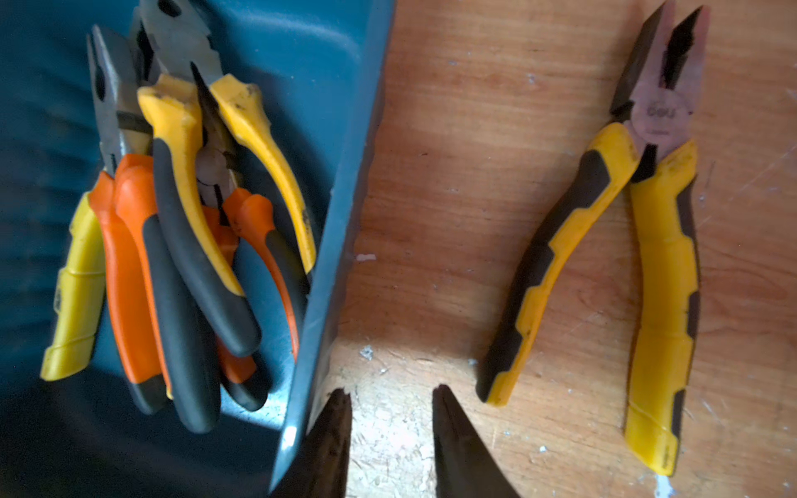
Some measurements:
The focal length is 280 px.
Projected onto the approach axis, the distance from the fingertips to the shallow teal plastic storage box at (79, 443) comes to 21mm.
The lateral offset of the shallow teal plastic storage box at (79, 443) from the gripper fingertips is 160mm left.
Depth-wise, along the approach, the pliers at (640, 152) lies in front of the fingers by 53mm.
To aim the arm at the pliers at (640, 152), jog it 99mm right and 68mm up.
